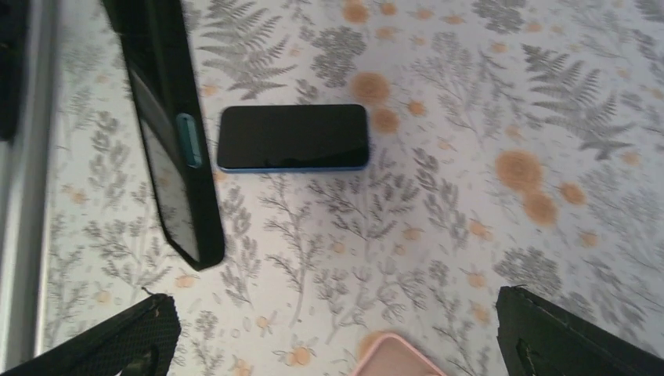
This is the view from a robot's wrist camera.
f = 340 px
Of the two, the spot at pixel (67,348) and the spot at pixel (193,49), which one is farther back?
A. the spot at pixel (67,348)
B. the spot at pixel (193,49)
B
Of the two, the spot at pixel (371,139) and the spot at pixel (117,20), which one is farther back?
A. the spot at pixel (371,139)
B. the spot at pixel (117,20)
A
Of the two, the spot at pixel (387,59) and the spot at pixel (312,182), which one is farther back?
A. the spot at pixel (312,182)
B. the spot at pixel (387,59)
B
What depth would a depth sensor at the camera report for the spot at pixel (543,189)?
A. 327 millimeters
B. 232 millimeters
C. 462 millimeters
A
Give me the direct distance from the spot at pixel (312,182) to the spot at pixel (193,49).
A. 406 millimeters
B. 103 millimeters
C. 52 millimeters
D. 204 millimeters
D
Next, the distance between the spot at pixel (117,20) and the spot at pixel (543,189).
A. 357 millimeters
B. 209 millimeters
A
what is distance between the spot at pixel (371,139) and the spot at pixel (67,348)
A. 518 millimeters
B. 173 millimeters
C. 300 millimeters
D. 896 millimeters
C
